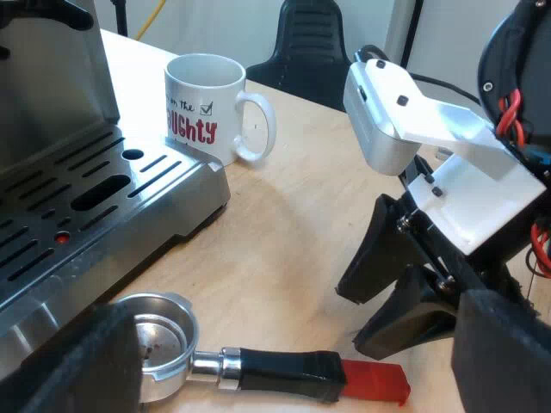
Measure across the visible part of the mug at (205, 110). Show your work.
Real span ≈ 10.9 cm
Endpoints: (166, 110), (273, 110)
Span in the image = 273 - 166 = 107 px
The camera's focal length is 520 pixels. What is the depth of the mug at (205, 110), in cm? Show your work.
Distance = focal length × real span / span in the image = 520 × 10.9 / 107 = 53.0 cm
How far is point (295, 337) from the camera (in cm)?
39.3
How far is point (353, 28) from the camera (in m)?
1.341
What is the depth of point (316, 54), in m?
1.207
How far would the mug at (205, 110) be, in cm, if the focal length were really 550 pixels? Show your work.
Distance = focal length × real span / span in the image = 550 × 10.9 / 107 = 56.0 cm
